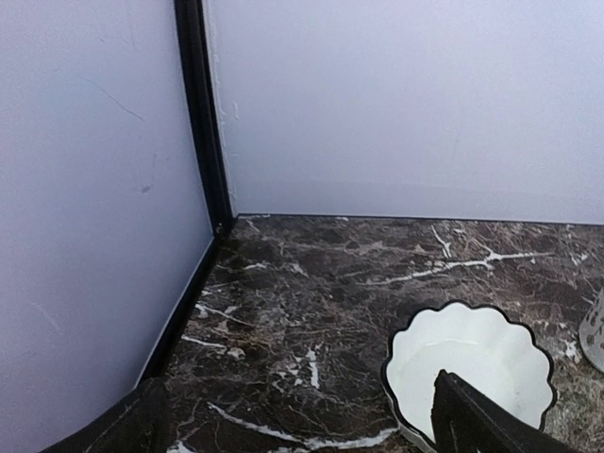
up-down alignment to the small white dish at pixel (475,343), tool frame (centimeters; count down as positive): 10
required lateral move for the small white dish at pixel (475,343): right
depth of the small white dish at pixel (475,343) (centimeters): 24
